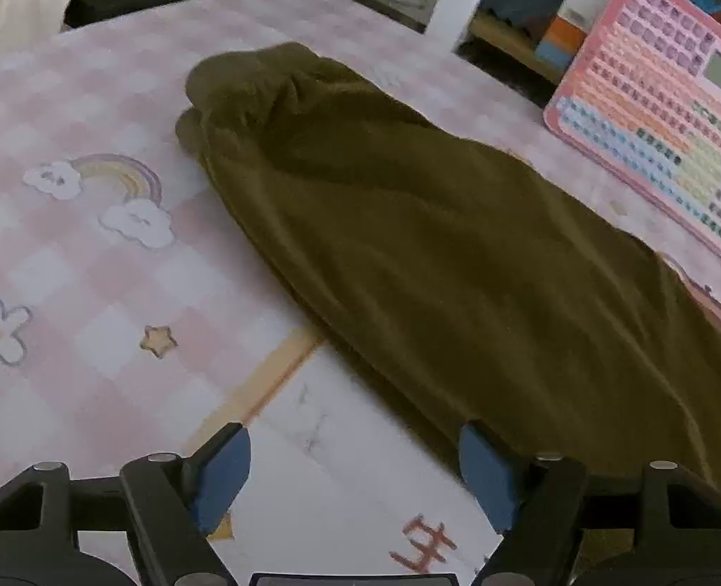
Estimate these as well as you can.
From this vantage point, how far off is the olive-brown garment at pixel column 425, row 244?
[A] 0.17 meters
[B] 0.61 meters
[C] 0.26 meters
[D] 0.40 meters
C
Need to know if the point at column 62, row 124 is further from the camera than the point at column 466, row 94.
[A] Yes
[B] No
B
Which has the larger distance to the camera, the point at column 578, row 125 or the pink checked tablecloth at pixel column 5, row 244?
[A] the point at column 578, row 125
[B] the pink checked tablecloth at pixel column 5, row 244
A
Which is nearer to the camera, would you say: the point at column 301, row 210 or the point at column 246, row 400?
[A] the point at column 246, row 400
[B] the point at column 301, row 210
A
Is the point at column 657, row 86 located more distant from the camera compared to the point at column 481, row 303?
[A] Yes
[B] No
A
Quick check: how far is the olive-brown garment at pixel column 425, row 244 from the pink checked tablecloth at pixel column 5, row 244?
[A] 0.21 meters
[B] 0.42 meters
A
